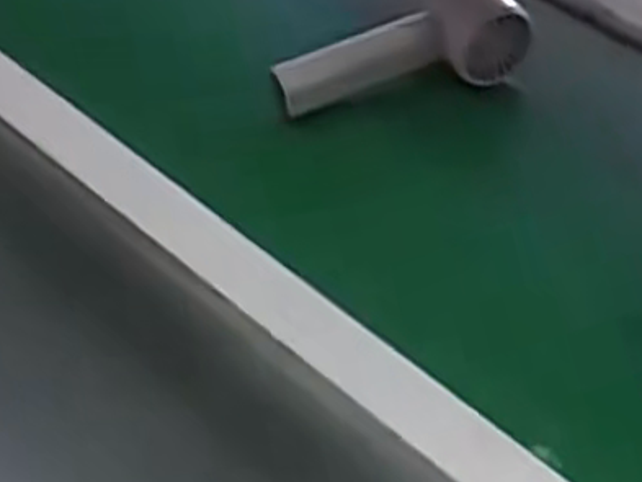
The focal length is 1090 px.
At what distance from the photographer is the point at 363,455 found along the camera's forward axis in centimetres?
50.0

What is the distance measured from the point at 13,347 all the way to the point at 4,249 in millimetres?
57

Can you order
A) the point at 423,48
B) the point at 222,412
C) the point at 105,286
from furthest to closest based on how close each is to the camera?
the point at 423,48 → the point at 105,286 → the point at 222,412

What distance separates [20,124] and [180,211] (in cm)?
12.5

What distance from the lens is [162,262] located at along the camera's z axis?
1.890 feet

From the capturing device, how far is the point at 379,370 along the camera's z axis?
53.2 cm

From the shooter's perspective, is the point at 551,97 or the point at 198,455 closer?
the point at 198,455

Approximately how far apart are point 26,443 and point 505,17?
0.361 metres

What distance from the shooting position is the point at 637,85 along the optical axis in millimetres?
678

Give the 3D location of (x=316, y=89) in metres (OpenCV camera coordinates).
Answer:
(-0.001, -0.089, 0.660)

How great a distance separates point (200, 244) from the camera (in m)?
0.598

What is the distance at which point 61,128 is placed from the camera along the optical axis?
657 millimetres

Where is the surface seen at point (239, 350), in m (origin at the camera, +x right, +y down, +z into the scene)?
(-0.038, 0.053, 0.535)

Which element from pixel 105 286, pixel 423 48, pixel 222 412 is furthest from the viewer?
pixel 423 48

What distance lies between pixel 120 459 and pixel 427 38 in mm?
302

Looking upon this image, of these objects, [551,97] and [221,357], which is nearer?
[221,357]

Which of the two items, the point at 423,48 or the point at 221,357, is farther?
the point at 423,48

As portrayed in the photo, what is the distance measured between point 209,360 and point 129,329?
2.21 inches

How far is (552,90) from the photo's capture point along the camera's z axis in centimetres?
68.9

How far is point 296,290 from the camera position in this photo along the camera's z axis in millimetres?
569

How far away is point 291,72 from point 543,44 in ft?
0.535

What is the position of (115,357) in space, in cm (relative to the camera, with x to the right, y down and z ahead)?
(-10.3, 5.9, 57.8)

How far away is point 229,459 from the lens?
0.534 metres
